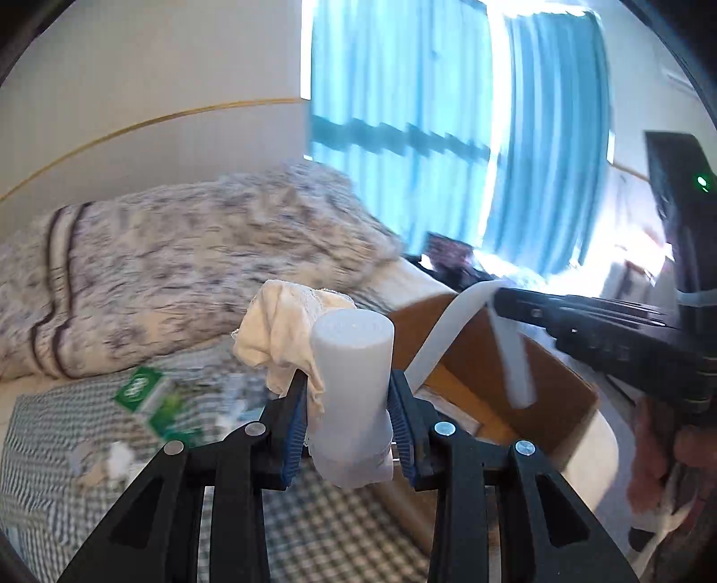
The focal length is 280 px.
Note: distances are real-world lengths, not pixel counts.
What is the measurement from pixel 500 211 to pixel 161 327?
2323 mm

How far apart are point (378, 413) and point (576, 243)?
2.08 meters

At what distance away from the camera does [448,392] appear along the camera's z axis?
1.329 ft

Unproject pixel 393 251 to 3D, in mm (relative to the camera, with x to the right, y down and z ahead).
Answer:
(125, -151, 739)

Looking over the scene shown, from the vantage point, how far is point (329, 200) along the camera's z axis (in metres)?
0.76

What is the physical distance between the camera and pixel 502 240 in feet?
6.56

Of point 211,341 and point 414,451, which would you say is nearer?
point 414,451

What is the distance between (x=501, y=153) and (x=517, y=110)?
0.41 metres

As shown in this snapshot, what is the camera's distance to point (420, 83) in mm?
1221

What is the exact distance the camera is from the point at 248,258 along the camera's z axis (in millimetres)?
605

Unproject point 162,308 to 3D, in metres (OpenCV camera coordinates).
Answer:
(-0.383, 0.003, 0.479)

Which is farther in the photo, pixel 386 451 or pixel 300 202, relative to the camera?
pixel 300 202

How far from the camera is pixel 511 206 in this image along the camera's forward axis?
1.80 metres

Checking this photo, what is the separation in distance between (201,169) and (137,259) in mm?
605

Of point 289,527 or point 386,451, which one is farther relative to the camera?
point 289,527

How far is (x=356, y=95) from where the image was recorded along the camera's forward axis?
1.16 m

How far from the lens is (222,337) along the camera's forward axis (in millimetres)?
521
